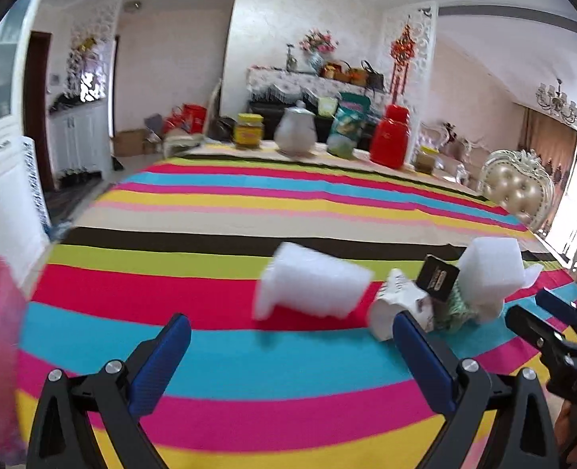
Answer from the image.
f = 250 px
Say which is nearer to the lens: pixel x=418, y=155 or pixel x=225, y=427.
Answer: Pixel x=225, y=427
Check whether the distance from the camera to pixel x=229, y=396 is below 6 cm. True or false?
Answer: False
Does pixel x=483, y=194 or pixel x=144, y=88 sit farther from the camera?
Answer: Pixel x=144, y=88
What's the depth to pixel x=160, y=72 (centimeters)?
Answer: 276.1 cm
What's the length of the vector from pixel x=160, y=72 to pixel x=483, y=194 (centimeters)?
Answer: 415.7 cm
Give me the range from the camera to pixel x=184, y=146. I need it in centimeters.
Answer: 246.8 cm
